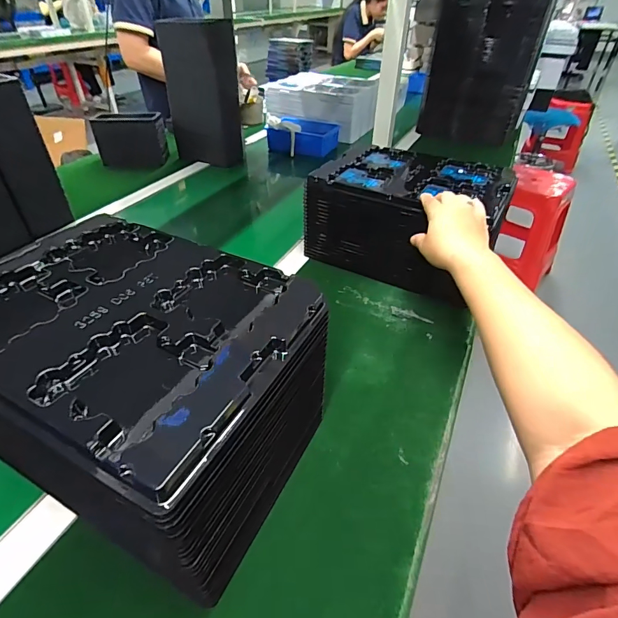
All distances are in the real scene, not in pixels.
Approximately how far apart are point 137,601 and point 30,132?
75.8cm

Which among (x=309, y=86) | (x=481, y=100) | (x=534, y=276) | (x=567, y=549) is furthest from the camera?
(x=534, y=276)

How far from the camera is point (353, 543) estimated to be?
33.5 centimetres

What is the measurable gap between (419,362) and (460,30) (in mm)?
1556

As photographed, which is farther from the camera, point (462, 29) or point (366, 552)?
point (462, 29)

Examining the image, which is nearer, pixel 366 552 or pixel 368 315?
pixel 366 552

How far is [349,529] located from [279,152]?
1.05 m

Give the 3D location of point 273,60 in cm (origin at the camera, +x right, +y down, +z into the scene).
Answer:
(-15.9, -112.2, 171.6)

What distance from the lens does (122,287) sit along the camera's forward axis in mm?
322

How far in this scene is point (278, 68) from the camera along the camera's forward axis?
1716 millimetres

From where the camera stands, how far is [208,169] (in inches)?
41.52

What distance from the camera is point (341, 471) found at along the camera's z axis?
38.9cm

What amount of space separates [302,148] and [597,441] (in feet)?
3.46

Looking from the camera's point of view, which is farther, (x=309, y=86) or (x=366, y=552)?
(x=309, y=86)

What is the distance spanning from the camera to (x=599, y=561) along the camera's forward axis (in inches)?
8.07

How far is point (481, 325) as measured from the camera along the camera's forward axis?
376 millimetres

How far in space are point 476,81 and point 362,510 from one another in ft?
5.68

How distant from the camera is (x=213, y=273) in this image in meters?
0.37

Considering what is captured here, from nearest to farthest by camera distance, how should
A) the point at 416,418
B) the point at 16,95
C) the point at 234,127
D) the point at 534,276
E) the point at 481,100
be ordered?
the point at 416,418
the point at 16,95
the point at 234,127
the point at 481,100
the point at 534,276

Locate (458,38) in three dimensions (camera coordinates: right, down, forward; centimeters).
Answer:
(58.7, -106.2, 149.4)

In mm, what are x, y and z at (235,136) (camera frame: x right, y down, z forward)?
(-205, -481, 1062)

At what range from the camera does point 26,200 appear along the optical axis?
0.71 m

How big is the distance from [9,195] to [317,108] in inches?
35.60
